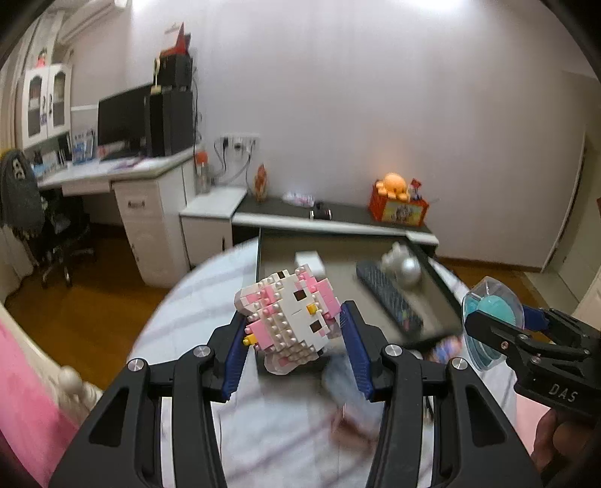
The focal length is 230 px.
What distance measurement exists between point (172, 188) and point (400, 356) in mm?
1207

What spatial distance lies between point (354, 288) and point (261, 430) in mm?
252

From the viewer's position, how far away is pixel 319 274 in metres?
0.354

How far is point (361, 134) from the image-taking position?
122.9 centimetres

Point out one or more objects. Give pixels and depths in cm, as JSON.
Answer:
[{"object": "dark open box", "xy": [436, 280], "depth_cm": 31.7}]

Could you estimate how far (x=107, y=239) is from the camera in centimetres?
155.3

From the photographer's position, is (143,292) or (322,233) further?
(143,292)

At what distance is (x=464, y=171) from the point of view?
1273 mm

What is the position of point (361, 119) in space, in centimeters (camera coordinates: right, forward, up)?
(38.9, 117.9, 75.3)

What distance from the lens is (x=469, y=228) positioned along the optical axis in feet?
4.949

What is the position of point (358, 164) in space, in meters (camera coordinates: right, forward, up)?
(0.390, 1.333, 0.516)

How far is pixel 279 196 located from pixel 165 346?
130.4cm

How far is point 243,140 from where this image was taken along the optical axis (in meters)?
1.271

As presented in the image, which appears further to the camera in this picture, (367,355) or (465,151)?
(465,151)

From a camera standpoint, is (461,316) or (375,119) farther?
(375,119)

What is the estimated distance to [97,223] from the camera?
5.393 ft

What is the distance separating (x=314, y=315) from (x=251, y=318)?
0.028m

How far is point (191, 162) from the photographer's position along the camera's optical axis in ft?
3.851
